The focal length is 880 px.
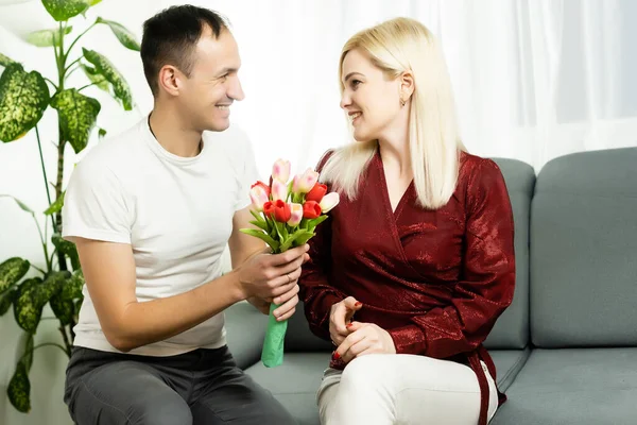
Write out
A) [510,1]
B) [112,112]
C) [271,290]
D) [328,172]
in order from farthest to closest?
[112,112]
[510,1]
[328,172]
[271,290]

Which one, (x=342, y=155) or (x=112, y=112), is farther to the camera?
(x=112, y=112)

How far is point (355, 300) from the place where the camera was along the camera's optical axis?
2.10 m

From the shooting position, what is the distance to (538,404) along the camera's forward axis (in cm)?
218

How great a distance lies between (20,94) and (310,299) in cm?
116

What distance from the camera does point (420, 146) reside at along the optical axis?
2146 millimetres

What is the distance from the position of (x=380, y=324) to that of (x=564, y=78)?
1324 mm

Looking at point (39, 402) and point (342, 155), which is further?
point (39, 402)

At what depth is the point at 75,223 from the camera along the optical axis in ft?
6.39

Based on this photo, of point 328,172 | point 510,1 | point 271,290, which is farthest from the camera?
point 510,1

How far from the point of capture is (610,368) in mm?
2404

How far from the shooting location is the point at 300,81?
11.1 feet

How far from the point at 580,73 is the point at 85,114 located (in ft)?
5.40

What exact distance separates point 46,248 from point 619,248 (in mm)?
1902

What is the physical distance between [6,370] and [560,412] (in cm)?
205

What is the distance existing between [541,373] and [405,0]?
1.45 meters

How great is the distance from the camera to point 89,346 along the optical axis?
2039 millimetres

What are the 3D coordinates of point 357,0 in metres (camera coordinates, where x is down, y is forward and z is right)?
(-0.78, 3.25, 0.14)

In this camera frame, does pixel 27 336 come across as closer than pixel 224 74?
No

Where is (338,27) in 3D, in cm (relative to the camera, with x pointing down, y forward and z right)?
(-70, 332, 7)

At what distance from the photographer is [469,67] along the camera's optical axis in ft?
10.2

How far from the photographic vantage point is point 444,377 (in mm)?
1952

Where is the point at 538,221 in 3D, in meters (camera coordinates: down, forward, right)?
(0.03, 2.77, 0.69)
